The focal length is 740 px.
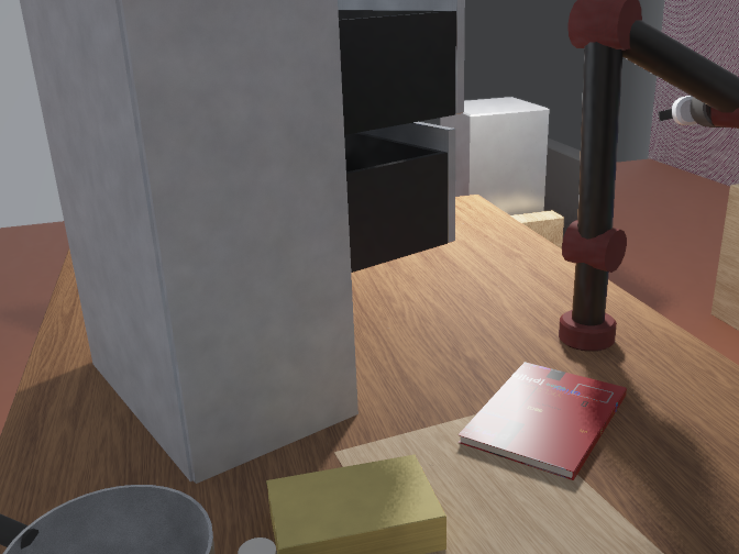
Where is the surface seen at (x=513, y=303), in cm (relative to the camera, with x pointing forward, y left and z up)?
(123.7, -24.1, -4.5)

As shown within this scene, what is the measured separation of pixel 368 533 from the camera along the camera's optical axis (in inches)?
26.86

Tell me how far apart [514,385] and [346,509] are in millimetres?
345

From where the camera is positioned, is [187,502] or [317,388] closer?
[187,502]

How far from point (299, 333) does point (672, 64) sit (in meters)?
0.573

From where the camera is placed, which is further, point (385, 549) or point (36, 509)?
point (36, 509)

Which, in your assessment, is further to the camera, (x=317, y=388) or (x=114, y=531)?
(x=317, y=388)

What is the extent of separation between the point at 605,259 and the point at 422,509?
478mm

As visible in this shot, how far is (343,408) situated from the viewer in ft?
3.027

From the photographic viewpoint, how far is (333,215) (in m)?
0.829

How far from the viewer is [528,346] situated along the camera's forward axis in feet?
3.588

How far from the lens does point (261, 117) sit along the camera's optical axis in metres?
0.741

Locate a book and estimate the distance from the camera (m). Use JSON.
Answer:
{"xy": [544, 419], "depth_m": 0.894}

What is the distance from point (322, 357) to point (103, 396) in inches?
13.37

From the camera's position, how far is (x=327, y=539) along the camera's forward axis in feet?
2.210

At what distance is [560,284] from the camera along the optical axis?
1308mm

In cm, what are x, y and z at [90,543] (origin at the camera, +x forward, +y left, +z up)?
(67.3, 25.6, -24.5)

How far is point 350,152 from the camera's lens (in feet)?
3.611

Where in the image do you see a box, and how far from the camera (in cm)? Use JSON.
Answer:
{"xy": [357, 510], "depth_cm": 70.8}
